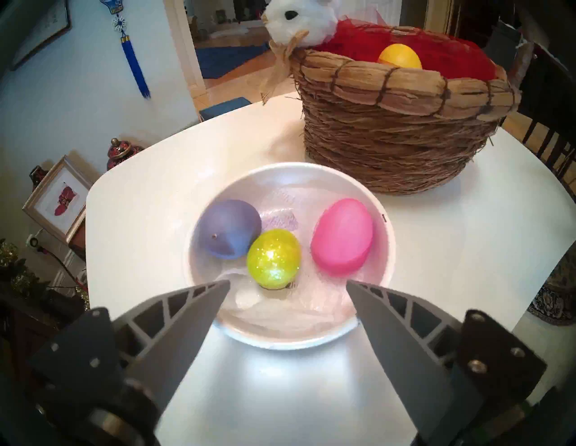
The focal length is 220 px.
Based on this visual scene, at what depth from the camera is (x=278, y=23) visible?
0.154 metres

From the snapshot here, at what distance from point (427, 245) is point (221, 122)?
1.085 feet

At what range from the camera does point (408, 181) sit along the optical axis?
199 mm

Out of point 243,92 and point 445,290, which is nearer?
point 445,290

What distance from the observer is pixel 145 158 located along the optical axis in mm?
297

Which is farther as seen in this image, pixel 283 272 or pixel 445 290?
pixel 445 290

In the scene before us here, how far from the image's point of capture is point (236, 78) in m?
2.601

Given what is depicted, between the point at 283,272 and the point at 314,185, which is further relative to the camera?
the point at 314,185

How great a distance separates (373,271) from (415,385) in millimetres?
78

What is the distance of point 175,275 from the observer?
186mm

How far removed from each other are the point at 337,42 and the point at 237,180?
172 mm

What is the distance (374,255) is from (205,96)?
2.817m

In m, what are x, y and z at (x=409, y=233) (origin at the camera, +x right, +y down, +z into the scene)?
(0.113, 0.011, 0.197)

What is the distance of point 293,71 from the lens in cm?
18.1

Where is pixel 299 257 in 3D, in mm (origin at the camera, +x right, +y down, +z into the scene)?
(8, 23, 142)

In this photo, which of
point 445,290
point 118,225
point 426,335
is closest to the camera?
point 426,335

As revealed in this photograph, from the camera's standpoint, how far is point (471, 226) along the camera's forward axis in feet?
0.642

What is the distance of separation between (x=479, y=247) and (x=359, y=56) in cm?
22.5

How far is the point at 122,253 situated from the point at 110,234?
0.037 meters

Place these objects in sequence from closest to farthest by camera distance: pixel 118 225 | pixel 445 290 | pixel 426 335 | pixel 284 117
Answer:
pixel 426 335 < pixel 445 290 < pixel 118 225 < pixel 284 117

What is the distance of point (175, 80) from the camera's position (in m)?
1.102

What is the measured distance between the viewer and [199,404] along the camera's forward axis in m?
0.127

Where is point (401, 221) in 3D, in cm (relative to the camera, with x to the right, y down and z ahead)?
(11.0, -0.1, 20.6)
